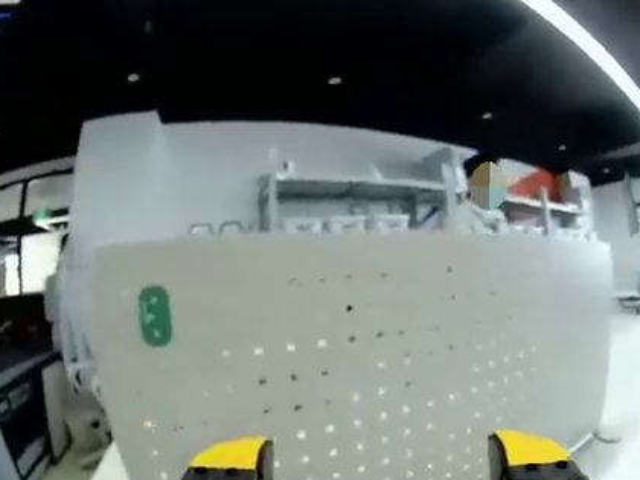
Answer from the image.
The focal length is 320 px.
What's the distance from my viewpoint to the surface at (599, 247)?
387 mm
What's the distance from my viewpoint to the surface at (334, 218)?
2283 mm
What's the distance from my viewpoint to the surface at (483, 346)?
292 mm
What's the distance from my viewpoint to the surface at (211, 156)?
2619 mm
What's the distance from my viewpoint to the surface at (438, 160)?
2865 mm
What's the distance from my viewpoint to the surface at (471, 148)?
3415 mm
